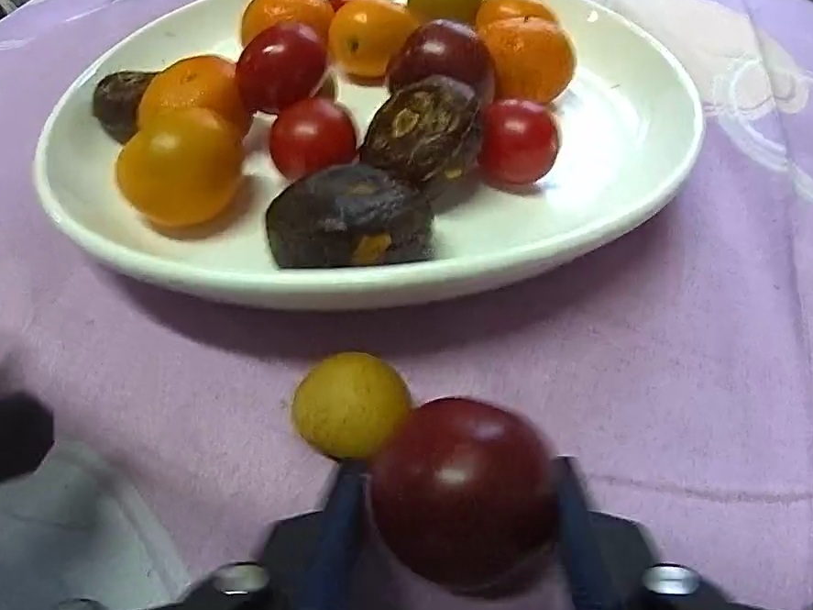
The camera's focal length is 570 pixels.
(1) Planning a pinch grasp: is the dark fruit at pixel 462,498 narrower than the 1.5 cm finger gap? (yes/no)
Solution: No.
